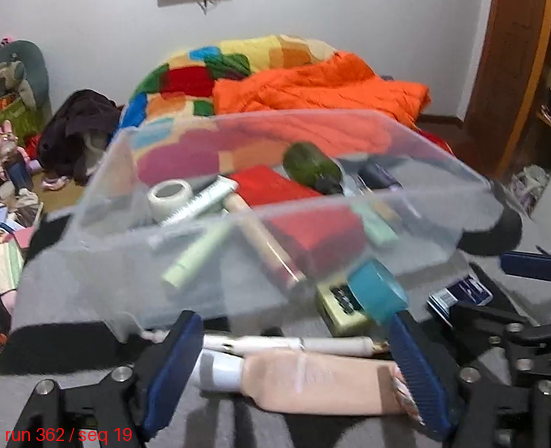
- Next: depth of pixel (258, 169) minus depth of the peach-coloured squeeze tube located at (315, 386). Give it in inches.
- Approximately 5.7 inches.
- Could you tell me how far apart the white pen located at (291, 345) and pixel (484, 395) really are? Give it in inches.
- 4.1 inches or so.
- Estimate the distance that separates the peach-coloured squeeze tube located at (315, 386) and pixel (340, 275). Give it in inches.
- Around 2.9 inches.
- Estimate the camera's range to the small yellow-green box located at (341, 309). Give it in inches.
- About 6.2 inches.
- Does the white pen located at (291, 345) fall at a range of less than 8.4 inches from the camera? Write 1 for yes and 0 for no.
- 1
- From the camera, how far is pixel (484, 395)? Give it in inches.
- It's 2.0 inches away.
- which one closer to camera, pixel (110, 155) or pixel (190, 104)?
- Pixel (110, 155) is nearer the lens.
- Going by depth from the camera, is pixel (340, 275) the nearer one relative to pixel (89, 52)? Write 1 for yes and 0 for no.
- 1
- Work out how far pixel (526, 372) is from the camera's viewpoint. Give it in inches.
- Somewhere near 2.9 inches.
